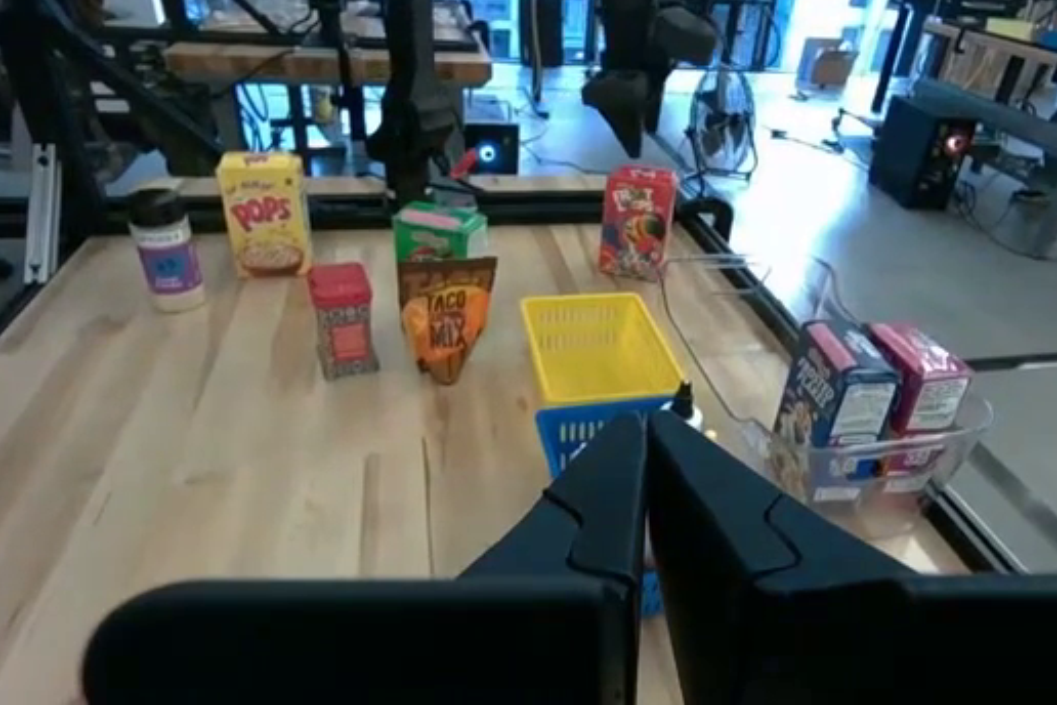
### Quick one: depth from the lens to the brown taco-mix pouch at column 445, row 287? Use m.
0.545 meters

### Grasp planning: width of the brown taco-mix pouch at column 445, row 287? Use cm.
6.8 centimeters

